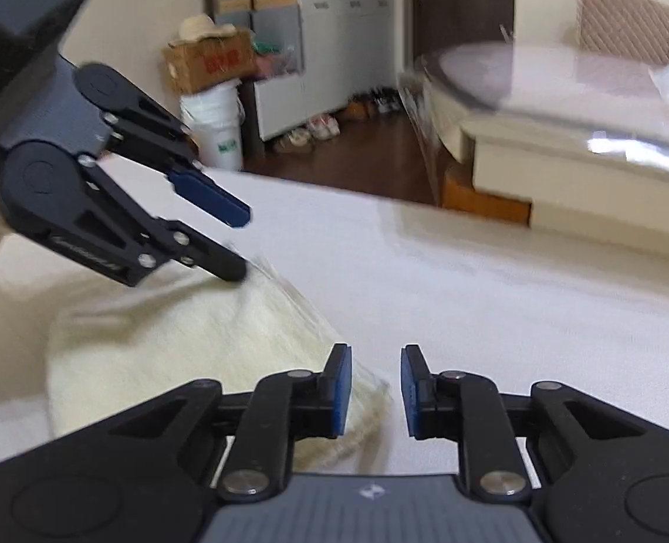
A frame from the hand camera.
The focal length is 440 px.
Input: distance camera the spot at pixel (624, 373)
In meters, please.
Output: 0.178 m
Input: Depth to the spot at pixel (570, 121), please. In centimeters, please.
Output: 24.4 cm
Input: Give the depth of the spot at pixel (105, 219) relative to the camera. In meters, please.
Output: 0.174 m
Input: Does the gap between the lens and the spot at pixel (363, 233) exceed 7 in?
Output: Yes
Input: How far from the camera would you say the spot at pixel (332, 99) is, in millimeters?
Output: 2557 mm
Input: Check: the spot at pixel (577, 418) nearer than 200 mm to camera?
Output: Yes
